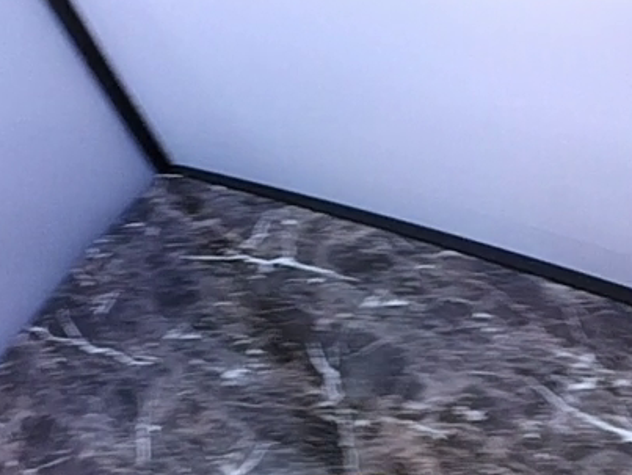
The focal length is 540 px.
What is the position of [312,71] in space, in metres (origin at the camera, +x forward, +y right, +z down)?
(0.568, -0.003, -0.181)

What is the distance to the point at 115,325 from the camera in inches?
27.09

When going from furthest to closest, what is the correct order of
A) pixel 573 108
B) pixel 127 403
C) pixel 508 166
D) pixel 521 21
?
1. pixel 127 403
2. pixel 508 166
3. pixel 573 108
4. pixel 521 21

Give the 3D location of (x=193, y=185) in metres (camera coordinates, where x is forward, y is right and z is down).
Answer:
(0.851, -0.197, -0.085)

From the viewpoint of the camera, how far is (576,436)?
41.2cm

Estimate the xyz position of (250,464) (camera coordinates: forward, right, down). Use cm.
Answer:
(49.4, -6.5, 22.3)

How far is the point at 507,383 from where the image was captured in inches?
18.47

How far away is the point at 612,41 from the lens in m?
0.345

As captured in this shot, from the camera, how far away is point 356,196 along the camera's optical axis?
0.698 metres

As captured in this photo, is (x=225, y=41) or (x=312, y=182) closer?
(x=225, y=41)

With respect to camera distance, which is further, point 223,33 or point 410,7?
point 223,33

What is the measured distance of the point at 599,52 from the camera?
35.8 cm

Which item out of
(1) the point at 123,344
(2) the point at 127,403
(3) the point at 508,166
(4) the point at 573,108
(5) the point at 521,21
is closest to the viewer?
(5) the point at 521,21

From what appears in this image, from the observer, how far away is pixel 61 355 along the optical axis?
2.247ft

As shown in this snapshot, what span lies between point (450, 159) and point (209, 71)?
33.7cm

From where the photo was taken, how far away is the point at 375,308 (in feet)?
1.895

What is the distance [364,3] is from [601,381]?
0.409m

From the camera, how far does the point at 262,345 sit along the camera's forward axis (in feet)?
1.932

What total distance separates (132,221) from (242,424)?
0.442m

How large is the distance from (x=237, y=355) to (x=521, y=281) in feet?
1.060

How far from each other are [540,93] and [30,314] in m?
0.809

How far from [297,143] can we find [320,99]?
0.102m

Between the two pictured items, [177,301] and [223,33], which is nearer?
[223,33]
